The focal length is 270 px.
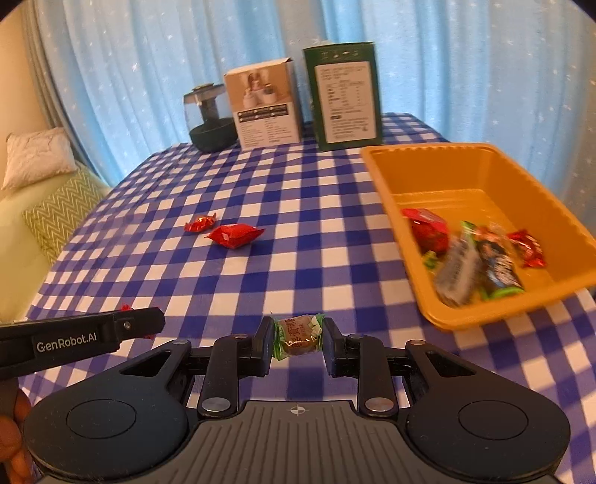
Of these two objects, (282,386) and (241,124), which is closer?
(282,386)

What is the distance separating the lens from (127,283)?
320 mm

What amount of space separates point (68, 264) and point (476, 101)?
3.461ft

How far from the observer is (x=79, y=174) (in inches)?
39.65

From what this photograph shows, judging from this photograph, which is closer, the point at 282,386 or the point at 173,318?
the point at 282,386

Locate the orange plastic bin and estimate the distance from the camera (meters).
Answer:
(440, 175), 0.340 meters

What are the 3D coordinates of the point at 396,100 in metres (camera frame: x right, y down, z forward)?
(0.280, -0.440, 0.656)

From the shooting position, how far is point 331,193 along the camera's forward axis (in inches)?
15.21

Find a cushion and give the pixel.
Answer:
[37,156]

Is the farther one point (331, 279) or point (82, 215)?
point (82, 215)

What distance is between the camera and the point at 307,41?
22.09 inches

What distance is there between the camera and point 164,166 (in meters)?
0.623

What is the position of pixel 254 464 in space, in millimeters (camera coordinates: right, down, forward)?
(-8, 37, 40)

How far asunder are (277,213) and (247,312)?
160mm

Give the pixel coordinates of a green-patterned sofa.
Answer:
[56,209]

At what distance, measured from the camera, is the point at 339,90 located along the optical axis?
419 mm

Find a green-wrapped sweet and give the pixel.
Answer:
(297,336)

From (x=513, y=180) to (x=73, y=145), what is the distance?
1.741m

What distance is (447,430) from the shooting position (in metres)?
0.044

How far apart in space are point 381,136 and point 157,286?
1.491 ft

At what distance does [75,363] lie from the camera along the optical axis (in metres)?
0.231
